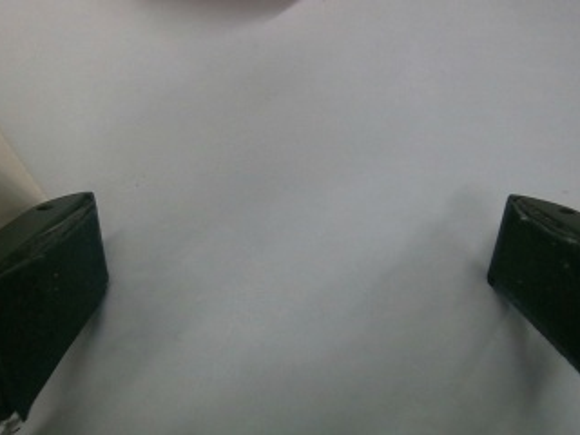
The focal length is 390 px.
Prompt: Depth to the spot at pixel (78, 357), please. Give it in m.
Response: approximately 0.085 metres

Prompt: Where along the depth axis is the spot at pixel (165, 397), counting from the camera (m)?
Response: approximately 0.083 metres

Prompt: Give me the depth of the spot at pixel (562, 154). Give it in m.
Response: approximately 0.115 metres

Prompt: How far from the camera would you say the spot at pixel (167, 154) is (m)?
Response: approximately 0.106 metres

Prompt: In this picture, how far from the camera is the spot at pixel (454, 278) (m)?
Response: approximately 0.098 metres

